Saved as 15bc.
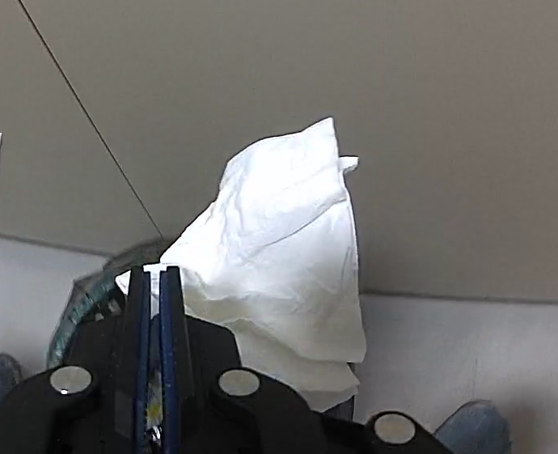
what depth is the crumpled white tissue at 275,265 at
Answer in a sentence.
The crumpled white tissue at 275,265 sits 5.7 inches from the camera.
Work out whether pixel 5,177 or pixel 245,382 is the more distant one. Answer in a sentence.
Measured from the camera, the farther of pixel 5,177 and pixel 245,382 is pixel 5,177.
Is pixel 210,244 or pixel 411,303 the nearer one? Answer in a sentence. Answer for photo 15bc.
Looking at pixel 210,244 and pixel 411,303, the camera sits closer to pixel 210,244.
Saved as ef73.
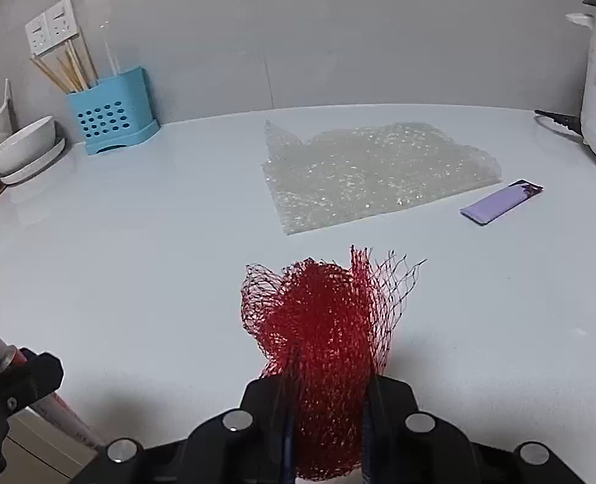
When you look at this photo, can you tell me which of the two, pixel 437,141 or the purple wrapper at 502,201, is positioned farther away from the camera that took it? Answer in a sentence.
Between pixel 437,141 and the purple wrapper at 502,201, the object deeper in the scene is pixel 437,141.
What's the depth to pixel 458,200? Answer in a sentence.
The estimated depth of pixel 458,200 from the camera is 12.4 inches.
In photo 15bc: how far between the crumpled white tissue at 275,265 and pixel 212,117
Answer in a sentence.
The crumpled white tissue at 275,265 and pixel 212,117 sit about 6.5 inches from each other.
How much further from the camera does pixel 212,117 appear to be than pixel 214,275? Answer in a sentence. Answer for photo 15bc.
The depth of pixel 212,117 exceeds that of pixel 214,275 by 5.5 inches.
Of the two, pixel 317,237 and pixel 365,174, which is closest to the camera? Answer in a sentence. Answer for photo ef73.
Measured from the camera, the closer of pixel 317,237 and pixel 365,174 is pixel 317,237.
